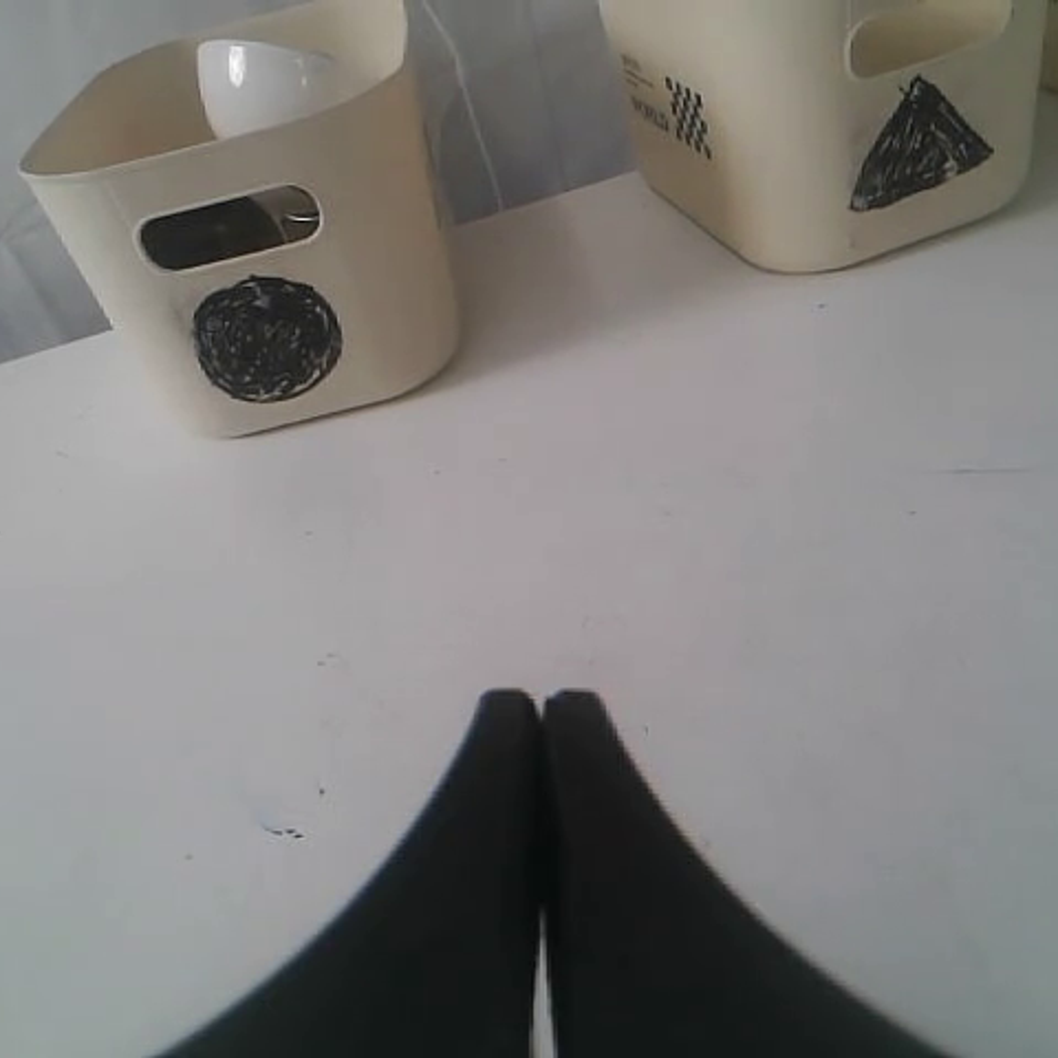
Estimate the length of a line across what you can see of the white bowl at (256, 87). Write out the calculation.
Real size ≈ 7.0 cm
Edges: (201, 94), (336, 60)
Size in the image = √((336 - 201)² + (94 - 60)²) = 139 px
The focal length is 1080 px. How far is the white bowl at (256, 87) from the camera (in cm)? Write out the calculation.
Depth = focal length × real size / size in the image = 1080 × 7.0 / 139 = 54.4 cm
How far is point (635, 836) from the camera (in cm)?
8.6
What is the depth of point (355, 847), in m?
0.30
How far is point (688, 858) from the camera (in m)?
0.08
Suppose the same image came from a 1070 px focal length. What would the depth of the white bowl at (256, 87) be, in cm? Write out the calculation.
Depth = focal length × real size / size in the image = 1070 × 7.0 / 139 = 53.9 cm
